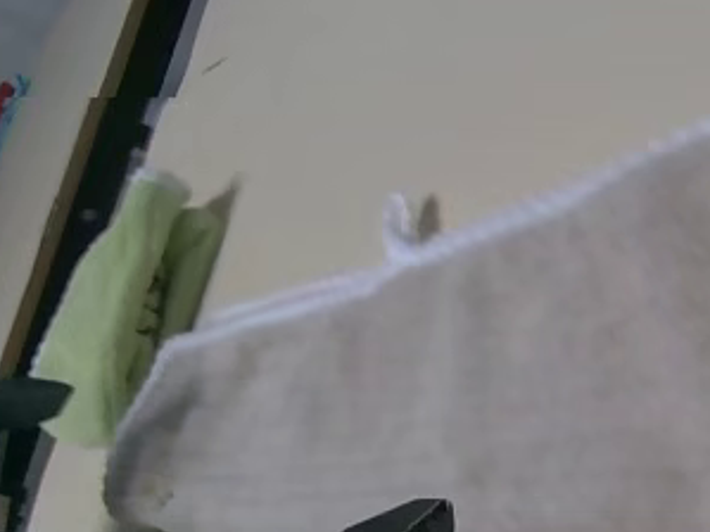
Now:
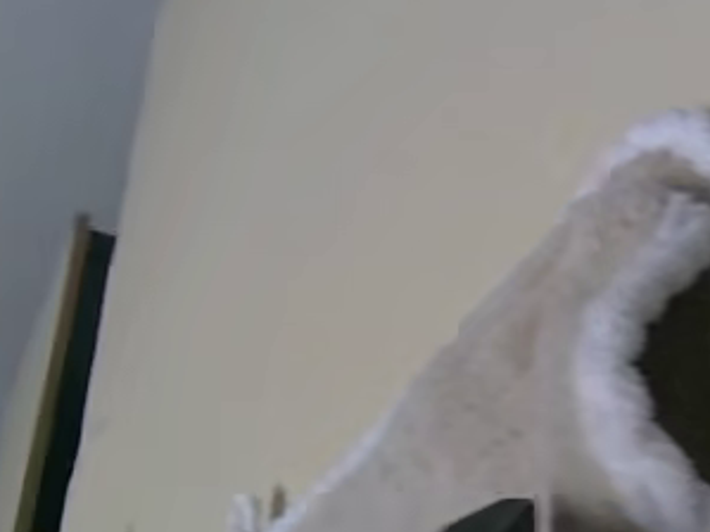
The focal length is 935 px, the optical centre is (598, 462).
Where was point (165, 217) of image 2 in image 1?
out of view
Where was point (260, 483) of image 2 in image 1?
[409, 186]
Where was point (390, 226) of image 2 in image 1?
[614, 5]
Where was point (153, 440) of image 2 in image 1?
[280, 103]
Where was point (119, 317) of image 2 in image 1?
out of view
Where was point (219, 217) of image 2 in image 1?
out of view
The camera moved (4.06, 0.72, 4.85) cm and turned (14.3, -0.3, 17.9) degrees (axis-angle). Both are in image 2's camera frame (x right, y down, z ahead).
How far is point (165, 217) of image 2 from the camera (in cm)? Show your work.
In image 1: out of view, so can't triangulate
Estimated depth ~ 78.1 cm
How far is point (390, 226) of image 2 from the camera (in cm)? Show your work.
In image 1: (614, 5)
Lens distortion: small
Without the rotation = (614, 5) rotated by (-14.3, 0.3, -17.9) degrees = (522, 279)
Parallax in x = 522 - 390 = 132 px
Pixels from centre = 522 - 598 = -76 px
Depth = (focal length * move right - pixels from centre * move ahead) / parallax = (935 * 4.06 - (-76) * 4.85) / 132 = (3796.1 - (-368.6)) / 132 = 4164.7 / 132 = 31.6 cm
